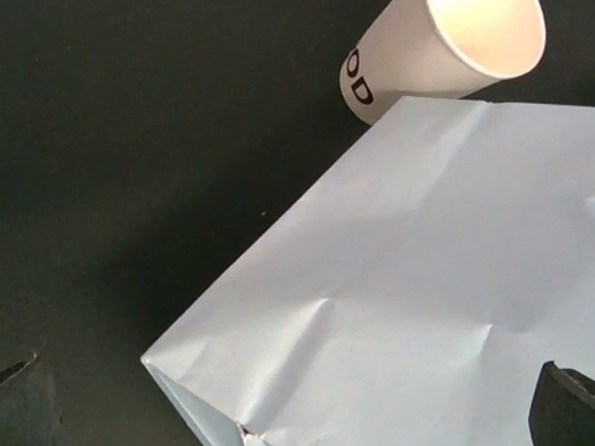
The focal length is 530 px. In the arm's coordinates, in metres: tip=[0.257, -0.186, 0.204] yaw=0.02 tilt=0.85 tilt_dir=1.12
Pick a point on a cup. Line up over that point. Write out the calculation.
Cup: at (461, 29)
Where the gripper would land: (157, 381)
Error right in the picture ≈ 0.177 m
Error up in the picture ≈ 0.212 m
Picture right, in the arm's axes = (cos(yaw), sin(yaw)) = (cos(0.02), sin(0.02)) = (1.000, 0.020)
Picture up, in the arm's axes = (-sin(yaw), cos(yaw)) = (-0.020, 1.000)
Move = error right · picture right + error up · picture up = 0.177 · (1.000, 0.020) + 0.212 · (-0.020, 1.000) = (0.173, 0.216) m
Target = tip + move = (0.257, -0.186) + (0.173, 0.216) = (0.430, 0.030) m
Distance to move = √(0.173² + 0.216²) = 0.277 m
Already lined up (within 0.02 m)? 0.277 ≥ 0.02, so no
